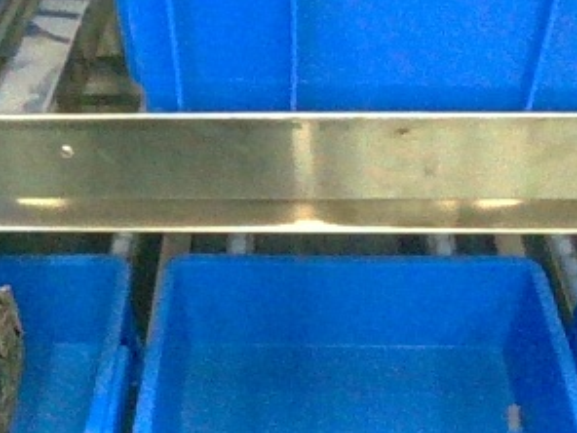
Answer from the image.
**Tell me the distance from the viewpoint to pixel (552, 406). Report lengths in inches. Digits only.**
31.5

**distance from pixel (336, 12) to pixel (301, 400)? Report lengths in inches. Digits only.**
22.2

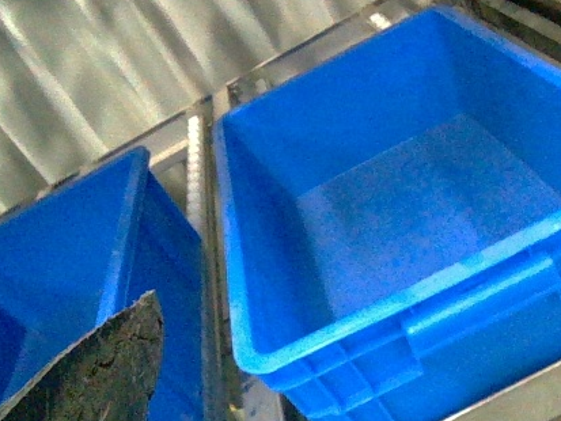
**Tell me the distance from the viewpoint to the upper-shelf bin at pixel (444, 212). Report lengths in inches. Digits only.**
24.7

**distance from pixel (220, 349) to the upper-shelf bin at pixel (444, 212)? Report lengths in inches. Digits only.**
12.2

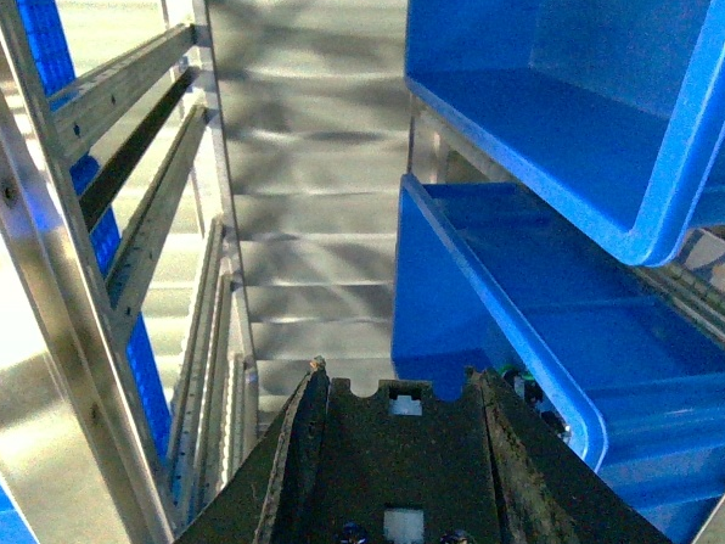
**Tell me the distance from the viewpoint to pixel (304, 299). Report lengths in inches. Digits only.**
52.8

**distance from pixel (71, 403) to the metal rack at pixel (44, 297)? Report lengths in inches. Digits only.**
3.0

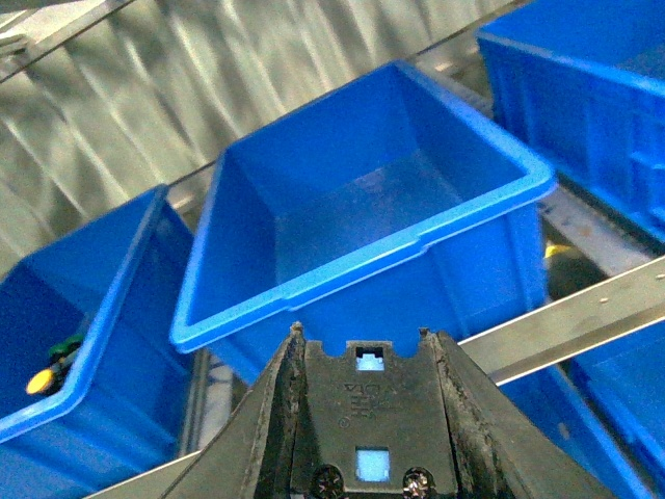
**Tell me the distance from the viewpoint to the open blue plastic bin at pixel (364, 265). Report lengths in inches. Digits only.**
12.0

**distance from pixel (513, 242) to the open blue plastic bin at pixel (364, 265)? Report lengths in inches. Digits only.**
5.1

